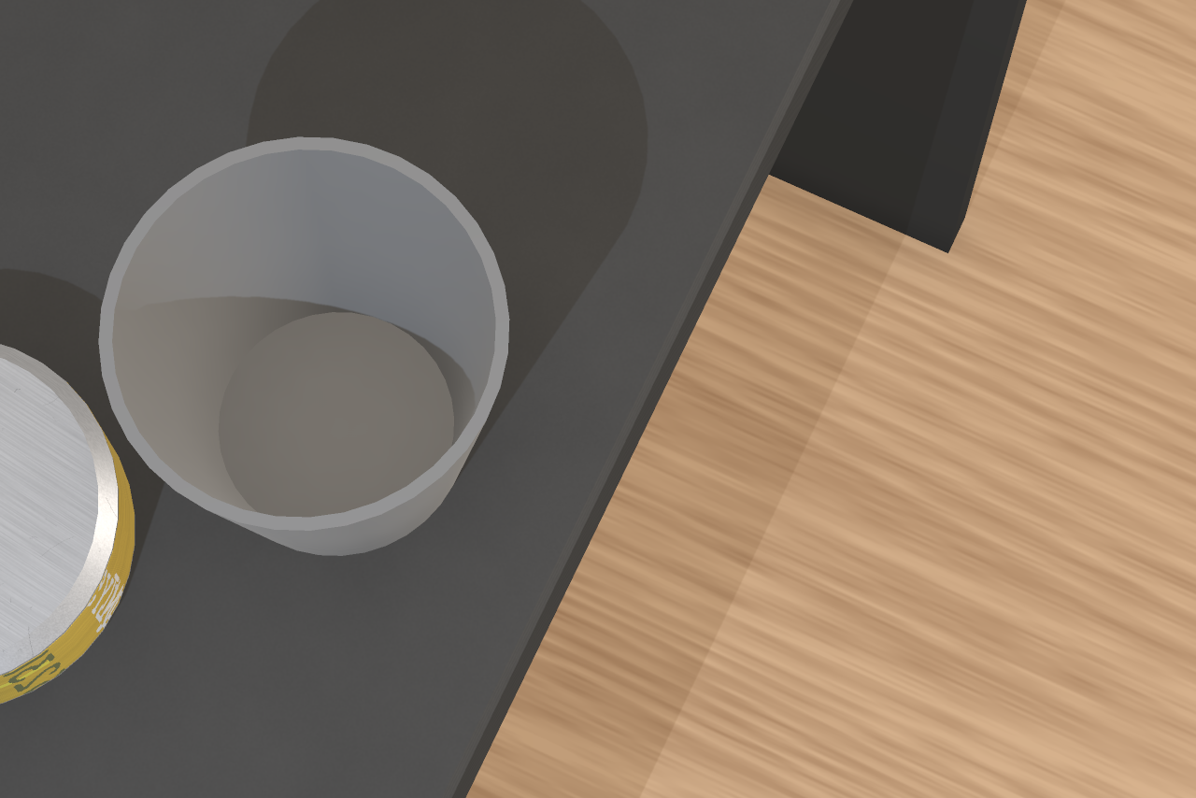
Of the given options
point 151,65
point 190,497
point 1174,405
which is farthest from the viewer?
point 1174,405

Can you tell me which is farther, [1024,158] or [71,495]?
[1024,158]

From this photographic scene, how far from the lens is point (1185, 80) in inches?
65.96

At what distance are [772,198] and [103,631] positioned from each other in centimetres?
89.5

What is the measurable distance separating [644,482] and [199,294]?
2.800ft

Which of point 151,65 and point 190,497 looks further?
point 151,65

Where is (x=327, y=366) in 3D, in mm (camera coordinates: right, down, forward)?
(-66, -8, 817)

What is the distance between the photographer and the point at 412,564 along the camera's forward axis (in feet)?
2.651

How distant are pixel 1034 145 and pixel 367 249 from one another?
92.5 centimetres

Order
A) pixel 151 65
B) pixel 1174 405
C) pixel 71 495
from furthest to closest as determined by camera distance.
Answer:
pixel 1174 405 → pixel 151 65 → pixel 71 495

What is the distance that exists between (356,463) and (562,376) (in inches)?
2.16

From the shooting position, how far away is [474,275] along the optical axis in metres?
0.752

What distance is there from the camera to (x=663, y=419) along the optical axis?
1.632 meters

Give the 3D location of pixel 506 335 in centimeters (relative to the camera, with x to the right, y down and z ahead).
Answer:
(-2.0, -1.4, 73.6)

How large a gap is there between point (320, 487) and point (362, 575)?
0.077 feet

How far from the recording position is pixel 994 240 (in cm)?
165.4

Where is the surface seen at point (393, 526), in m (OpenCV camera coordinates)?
(-0.047, 0.029, 0.769)

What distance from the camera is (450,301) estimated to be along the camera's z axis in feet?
2.559

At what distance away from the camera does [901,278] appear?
1.650 meters

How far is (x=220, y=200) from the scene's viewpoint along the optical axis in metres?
0.758

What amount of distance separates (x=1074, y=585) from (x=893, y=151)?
229 mm

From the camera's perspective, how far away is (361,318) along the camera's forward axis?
0.821 meters
